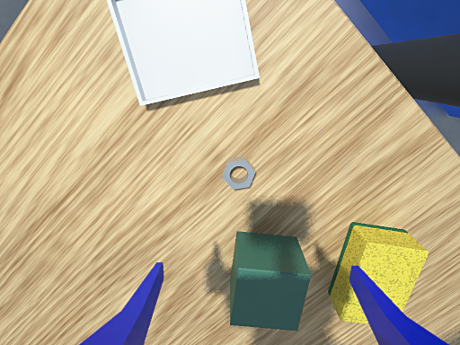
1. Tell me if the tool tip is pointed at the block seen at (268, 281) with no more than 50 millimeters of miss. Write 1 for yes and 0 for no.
0
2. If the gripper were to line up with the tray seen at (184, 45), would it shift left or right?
left
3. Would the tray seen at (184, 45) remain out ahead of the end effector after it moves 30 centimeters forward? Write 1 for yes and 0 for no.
0
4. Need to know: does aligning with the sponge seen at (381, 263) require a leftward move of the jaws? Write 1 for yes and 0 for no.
0
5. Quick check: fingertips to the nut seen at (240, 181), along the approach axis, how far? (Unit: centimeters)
13.8
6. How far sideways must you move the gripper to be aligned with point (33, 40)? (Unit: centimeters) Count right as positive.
-17.4
